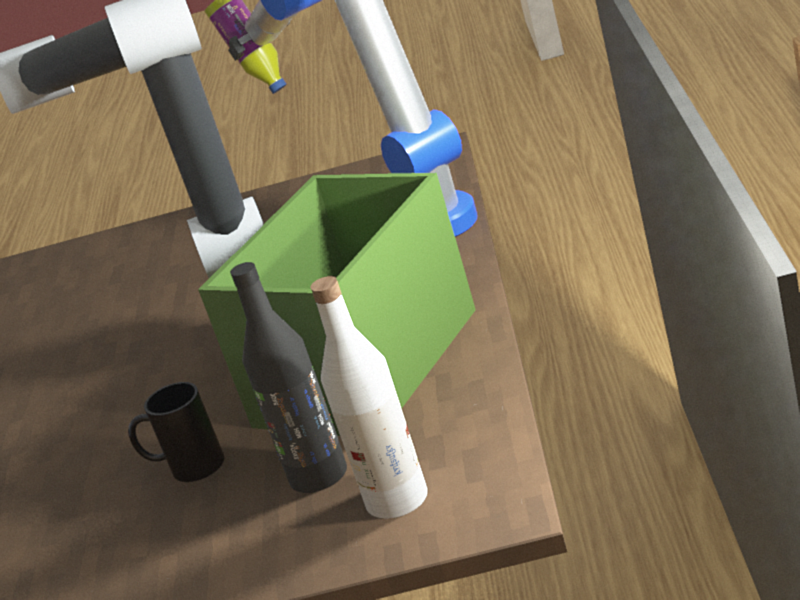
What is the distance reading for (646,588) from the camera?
252.9 cm

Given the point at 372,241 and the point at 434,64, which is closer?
the point at 372,241

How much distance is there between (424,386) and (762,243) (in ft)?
1.868

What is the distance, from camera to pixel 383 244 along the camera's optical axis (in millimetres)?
1874

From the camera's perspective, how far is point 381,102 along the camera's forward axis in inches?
88.12

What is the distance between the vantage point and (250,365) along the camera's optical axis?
1.736 m

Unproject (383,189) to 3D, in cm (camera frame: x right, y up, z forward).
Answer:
(-2.3, 15.2, 203.2)

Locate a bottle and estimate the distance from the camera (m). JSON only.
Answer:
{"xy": [287, 391], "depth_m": 1.743}

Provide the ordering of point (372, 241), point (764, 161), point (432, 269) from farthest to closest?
point (764, 161), point (432, 269), point (372, 241)

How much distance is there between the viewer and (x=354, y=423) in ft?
5.459

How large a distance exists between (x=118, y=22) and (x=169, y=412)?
0.499 metres

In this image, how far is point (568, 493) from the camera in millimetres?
2807

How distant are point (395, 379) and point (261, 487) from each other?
0.723ft

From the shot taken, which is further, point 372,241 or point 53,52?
point 53,52

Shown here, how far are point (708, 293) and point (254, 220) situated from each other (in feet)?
2.110

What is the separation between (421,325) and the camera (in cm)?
196.1

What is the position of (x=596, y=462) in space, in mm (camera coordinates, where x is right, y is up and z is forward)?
(381, -315, 2866)

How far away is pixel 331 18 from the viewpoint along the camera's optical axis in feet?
18.656
